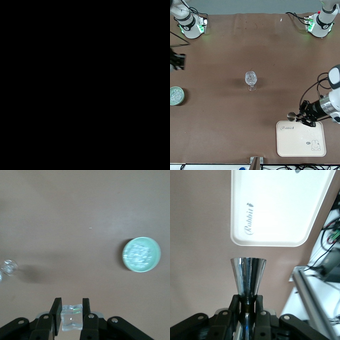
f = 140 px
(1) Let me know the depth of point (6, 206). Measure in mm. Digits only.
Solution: 544
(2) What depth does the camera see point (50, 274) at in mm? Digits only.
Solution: 583
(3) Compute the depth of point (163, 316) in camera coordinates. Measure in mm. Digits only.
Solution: 614
